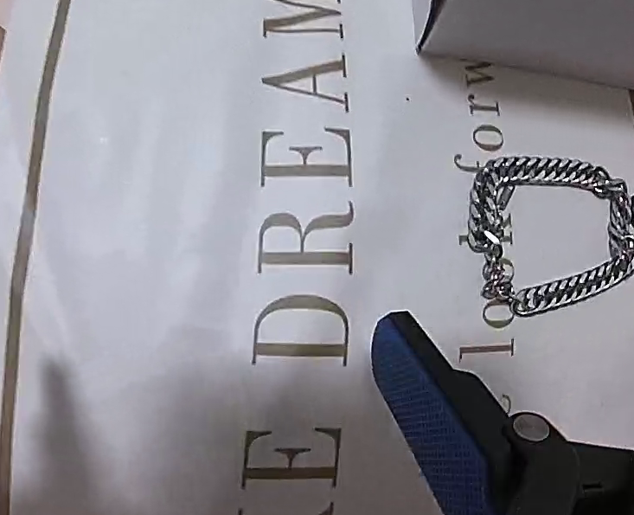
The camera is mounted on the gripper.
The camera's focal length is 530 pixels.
**Question:** how far between the surface at column 560, row 98 and the surface at column 164, row 222
[mm] Roughly is fine.
**Answer:** 146

**Question:** how far between the surface at column 508, row 423 and the surface at column 304, row 25
[mm] Roughly is fine.
**Answer:** 139

**Question:** how far between the surface at column 538, row 292 and the surface at column 361, row 112
[mm] Roughly is fine.
**Answer:** 82

**Question:** If I'm looking through this camera, how far away is the surface at column 164, row 222, in mm? Roughly is fine.
**Answer:** 152

**Question:** Work out how far the surface at column 538, row 292 is from the camera's viewpoint. [mm] Roughly is fine.
**Answer:** 164

**Question:** Which one is closer up, the surface at column 508, row 423 or the surface at column 9, row 135?
**Answer:** surface at column 508, row 423

**Question:** What's the depth of the surface at column 361, row 112 in this frame, in mm? Roughly is fine.
**Answer:** 165

